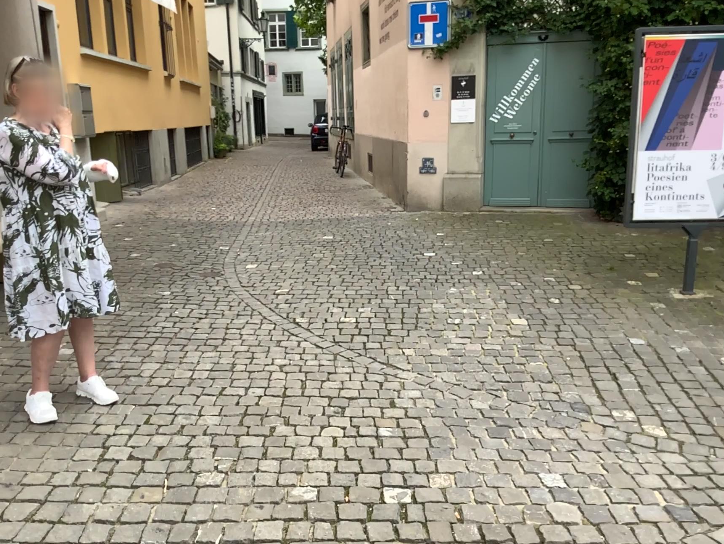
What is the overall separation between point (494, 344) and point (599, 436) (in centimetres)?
121

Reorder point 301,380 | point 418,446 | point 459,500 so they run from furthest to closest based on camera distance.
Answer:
point 301,380
point 418,446
point 459,500

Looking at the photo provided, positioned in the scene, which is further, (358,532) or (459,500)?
(459,500)

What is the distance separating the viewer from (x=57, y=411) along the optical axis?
3.15 m

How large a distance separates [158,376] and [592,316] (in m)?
2.94

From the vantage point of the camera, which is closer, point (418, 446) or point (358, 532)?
point (358, 532)

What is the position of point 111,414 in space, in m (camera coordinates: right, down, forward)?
(-1.18, 0.67, 3.16)

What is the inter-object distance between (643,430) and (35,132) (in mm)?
3014

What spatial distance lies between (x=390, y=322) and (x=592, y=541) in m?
2.47

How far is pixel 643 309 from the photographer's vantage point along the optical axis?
16.0 feet

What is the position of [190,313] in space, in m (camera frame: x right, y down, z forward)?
(-1.21, 0.29, 4.75)

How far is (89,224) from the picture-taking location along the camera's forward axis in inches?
119

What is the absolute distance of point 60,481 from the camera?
8.45 ft

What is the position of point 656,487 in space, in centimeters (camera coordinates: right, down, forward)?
(117, 86, 268)

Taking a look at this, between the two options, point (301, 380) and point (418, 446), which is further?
point (301, 380)

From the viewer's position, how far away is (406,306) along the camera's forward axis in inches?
197

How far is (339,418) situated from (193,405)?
2.38 ft

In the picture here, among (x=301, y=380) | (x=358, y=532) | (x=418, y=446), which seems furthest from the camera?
(x=301, y=380)

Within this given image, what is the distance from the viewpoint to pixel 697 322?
4676 millimetres

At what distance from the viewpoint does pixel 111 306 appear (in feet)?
10.4

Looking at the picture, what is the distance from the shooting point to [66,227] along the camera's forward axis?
2940mm

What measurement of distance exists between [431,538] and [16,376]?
2464 millimetres

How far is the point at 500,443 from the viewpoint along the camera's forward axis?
2996mm
